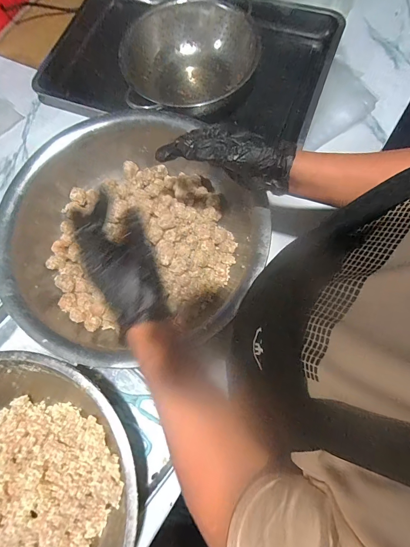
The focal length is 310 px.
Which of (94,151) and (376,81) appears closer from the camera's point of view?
(94,151)

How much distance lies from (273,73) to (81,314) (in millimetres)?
614

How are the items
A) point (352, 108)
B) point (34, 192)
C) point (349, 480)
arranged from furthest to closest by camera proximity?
point (352, 108)
point (34, 192)
point (349, 480)

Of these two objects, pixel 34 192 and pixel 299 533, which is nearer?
pixel 299 533

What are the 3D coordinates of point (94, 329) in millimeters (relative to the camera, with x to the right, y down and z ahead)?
(-176, 89, 493)

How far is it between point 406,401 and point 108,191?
1.815ft

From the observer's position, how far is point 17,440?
1.516 ft

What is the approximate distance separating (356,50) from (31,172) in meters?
0.70

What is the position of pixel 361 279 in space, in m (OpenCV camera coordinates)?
(0.098, 0.004, 0.192)

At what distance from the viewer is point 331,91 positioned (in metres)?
0.60

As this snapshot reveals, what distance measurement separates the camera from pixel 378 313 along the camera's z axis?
0.563 feet

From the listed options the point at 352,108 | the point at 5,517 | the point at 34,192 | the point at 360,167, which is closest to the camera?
the point at 360,167

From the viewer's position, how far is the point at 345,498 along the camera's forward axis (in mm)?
144

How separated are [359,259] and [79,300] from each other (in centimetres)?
43.5

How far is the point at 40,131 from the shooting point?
655 mm

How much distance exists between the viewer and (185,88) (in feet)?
2.18

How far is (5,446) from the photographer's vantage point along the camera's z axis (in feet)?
1.51

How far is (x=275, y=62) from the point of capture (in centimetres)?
64.1

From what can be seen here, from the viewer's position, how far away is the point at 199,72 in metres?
0.66

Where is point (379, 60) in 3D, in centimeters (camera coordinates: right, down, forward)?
(37.8, -46.1, 64.9)

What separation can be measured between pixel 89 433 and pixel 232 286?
31.3 cm

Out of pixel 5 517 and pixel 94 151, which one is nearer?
pixel 5 517

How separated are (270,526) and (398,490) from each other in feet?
0.33
